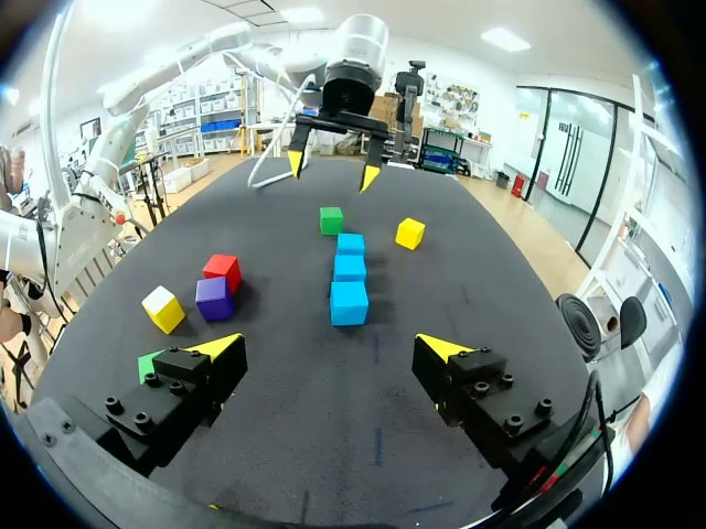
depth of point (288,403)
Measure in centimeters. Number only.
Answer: 14.7
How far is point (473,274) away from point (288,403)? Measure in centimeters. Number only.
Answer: 27.7
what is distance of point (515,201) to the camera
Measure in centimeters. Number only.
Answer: 314.1
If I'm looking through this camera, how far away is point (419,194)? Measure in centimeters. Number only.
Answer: 50.1
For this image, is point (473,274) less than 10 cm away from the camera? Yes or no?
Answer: No.
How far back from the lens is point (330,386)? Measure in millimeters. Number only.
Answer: 162
